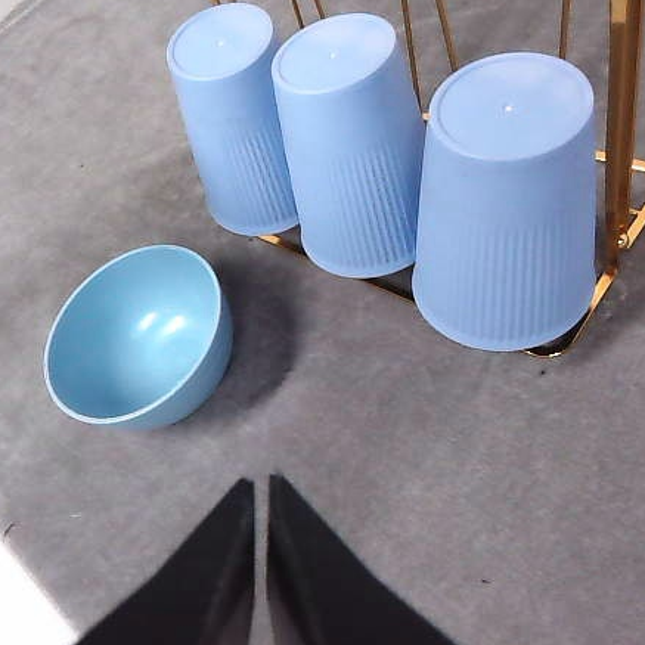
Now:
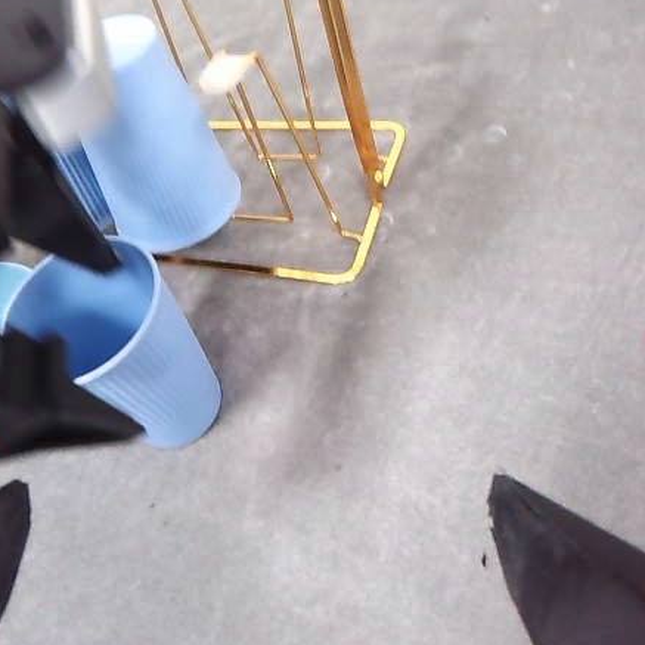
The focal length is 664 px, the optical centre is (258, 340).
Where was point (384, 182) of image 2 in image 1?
[627, 242]
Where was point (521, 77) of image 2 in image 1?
out of view
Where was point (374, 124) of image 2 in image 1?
[635, 164]
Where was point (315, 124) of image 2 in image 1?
hidden
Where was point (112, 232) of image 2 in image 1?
[296, 232]
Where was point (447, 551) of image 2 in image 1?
out of view
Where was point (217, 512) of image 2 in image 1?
hidden
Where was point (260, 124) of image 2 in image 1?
hidden
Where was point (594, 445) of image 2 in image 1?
out of view
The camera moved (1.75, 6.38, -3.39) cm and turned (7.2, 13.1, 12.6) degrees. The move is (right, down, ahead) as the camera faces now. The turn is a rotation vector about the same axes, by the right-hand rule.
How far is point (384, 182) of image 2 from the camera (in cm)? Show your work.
Match in image 1: (627, 242)
Lens distortion: small
Without the rotation = (627, 242) rotated by (-7.2, -13.1, -12.6) degrees = (427, 276)
Parallax in y = 276 − 182 = 94 px
Pixels from centre = 276 − 340 = -64 px
Depth = (focal length × move down − pixels from centre × move ahead) / parallax = (664 × 6.38 − (-64) × (-3.39)) / 94 = (4236.32 − 216.96) / 94 = 4019.36 / 94 = 42.8 cm
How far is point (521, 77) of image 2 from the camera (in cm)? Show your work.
Match in image 1: out of view, so can't triangulate
Depth ≈ 42.9 cm
